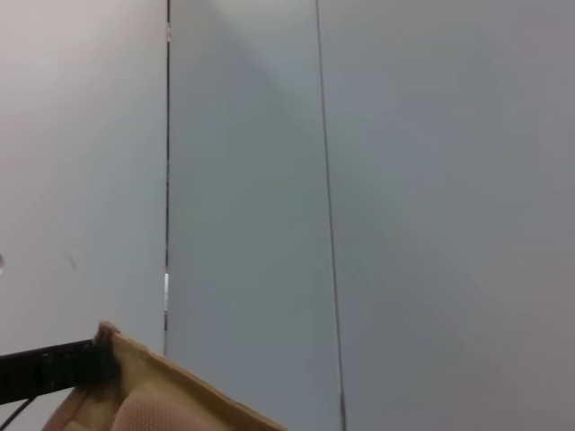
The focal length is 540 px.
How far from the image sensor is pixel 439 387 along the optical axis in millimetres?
533

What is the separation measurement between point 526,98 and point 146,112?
701 mm

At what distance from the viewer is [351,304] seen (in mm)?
633

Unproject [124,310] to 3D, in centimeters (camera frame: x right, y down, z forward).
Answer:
(-28.3, 15.6, 91.4)

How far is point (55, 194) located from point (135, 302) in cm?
21.9

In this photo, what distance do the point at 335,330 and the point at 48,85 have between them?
0.614 m

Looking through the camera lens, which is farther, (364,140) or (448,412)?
(364,140)

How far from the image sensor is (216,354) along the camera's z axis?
816mm

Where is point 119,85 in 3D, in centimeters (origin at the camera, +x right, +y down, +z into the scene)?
(-31.0, -23.4, 97.9)

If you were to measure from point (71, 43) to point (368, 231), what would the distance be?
0.628 m

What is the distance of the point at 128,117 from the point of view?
38.60 inches

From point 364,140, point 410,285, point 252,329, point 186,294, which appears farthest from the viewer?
point 186,294

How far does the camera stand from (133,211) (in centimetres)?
95.5

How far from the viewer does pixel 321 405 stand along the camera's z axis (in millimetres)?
644

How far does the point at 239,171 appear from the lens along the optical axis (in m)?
0.848

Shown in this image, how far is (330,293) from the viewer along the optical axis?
0.664m

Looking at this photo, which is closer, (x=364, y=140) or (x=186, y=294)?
(x=364, y=140)
